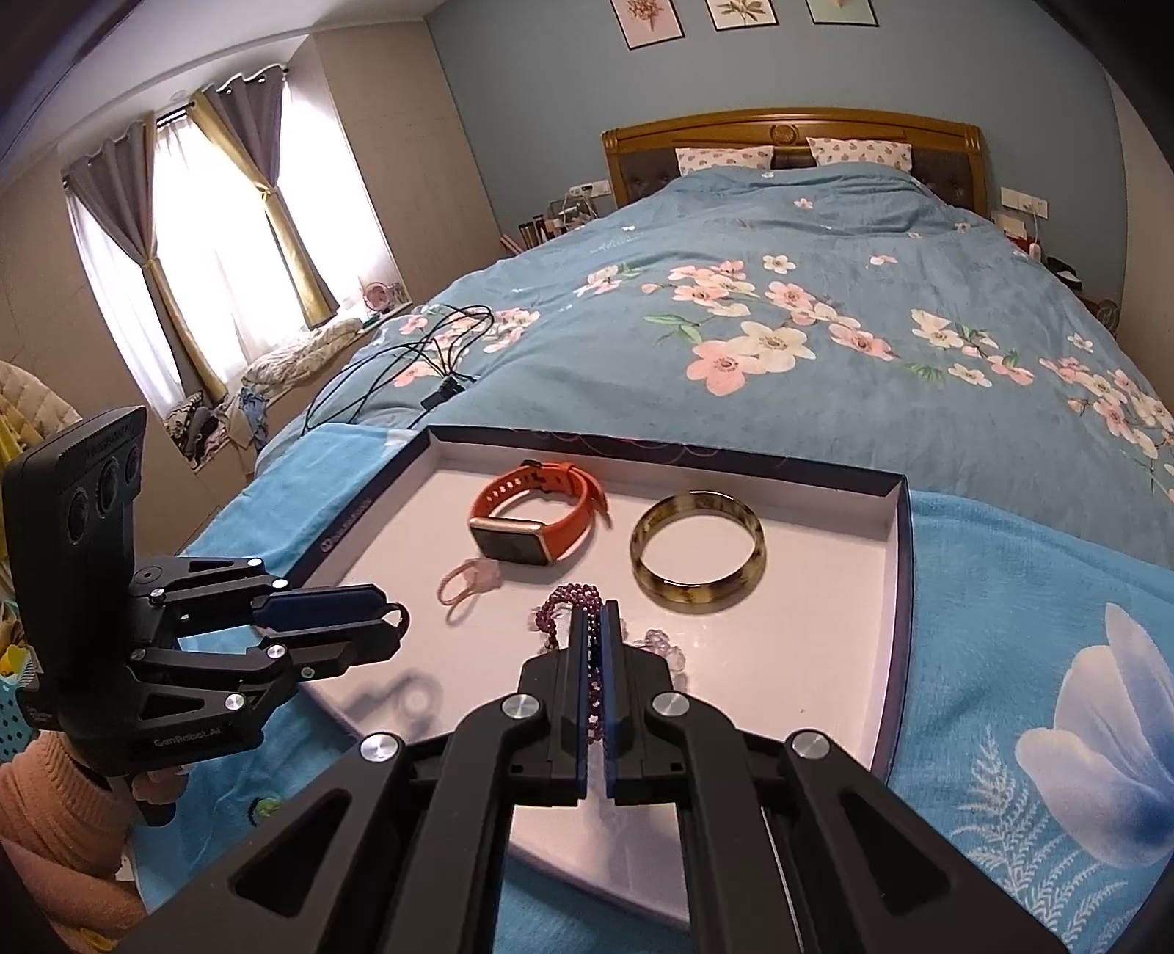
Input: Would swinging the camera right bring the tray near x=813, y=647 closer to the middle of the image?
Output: Yes.
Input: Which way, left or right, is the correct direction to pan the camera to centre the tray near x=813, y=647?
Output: Right.
